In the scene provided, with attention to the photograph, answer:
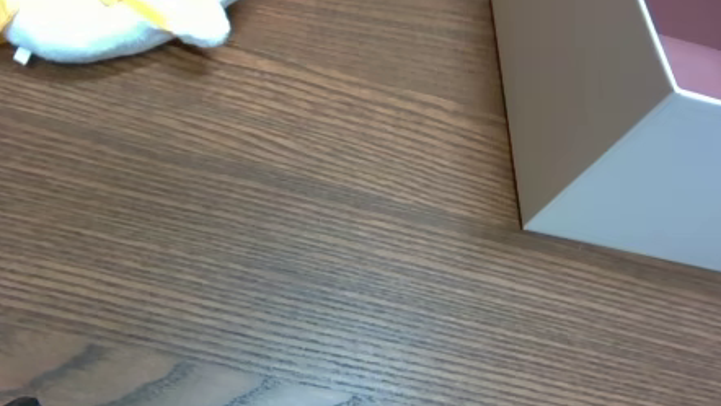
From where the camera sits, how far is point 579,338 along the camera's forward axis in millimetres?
229

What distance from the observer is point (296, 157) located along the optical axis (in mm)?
237

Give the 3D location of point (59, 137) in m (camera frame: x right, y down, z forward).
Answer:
(-0.123, -0.027, 0.206)

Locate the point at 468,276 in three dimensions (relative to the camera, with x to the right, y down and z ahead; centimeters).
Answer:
(4.5, 3.2, 23.0)

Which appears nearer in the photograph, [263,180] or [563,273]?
[263,180]

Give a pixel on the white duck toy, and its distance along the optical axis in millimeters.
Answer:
(119, 0), 213 millimeters

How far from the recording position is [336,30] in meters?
0.295

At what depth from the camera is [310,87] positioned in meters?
0.264

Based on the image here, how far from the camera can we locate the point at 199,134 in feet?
0.748

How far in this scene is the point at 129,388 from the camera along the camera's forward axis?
0.535 ft

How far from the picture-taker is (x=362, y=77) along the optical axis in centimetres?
28.0

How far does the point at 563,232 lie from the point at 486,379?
3.34 inches

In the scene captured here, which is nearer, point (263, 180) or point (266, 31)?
point (263, 180)

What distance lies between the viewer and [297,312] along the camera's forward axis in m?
0.196

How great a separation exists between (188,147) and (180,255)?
52 mm

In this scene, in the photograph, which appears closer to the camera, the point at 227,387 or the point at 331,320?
the point at 227,387

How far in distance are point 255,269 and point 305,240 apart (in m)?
0.025

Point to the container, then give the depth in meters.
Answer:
(584, 106), 0.226 meters

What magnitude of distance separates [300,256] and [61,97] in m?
0.124
